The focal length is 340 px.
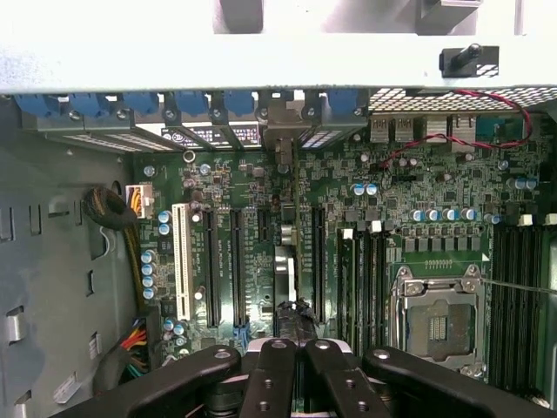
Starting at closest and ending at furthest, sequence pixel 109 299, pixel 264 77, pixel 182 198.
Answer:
pixel 264 77 < pixel 109 299 < pixel 182 198

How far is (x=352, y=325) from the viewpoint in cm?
26.8

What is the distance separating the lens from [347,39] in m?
0.11

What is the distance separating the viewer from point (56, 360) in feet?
0.55

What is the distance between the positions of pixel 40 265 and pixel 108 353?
0.269ft

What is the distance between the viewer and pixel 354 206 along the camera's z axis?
0.26 meters

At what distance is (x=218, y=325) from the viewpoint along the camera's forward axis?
264 millimetres

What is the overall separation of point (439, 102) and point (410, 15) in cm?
11.5

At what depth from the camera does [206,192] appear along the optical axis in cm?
25.8

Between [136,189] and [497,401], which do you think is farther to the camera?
[136,189]

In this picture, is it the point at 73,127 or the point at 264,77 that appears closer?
the point at 264,77

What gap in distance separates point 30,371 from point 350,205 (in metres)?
0.21

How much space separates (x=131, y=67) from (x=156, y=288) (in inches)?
7.59

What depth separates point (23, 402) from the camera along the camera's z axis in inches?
5.75

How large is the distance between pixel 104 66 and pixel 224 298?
7.69 inches

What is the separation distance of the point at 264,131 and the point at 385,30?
17.5cm

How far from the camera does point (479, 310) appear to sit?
10.67 inches

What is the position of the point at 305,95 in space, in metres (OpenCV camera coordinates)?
(0.012, -0.051, 0.148)

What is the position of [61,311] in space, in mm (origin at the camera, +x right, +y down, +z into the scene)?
(-111, 50, 174)

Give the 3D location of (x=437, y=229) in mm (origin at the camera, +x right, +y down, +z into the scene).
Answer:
(124, 13, 266)

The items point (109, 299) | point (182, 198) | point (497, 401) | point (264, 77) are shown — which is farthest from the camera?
point (182, 198)

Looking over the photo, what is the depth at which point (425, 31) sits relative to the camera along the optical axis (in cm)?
26.5

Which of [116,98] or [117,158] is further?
[117,158]
